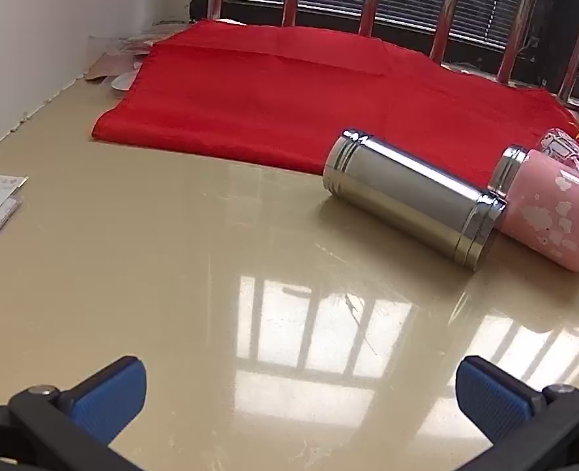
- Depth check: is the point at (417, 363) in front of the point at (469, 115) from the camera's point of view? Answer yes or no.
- Yes
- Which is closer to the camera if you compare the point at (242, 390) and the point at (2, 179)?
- The point at (242, 390)
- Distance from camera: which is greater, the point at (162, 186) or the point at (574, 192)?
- The point at (162, 186)
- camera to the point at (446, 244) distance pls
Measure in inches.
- 14.7 inches
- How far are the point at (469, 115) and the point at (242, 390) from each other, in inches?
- 18.6 inches
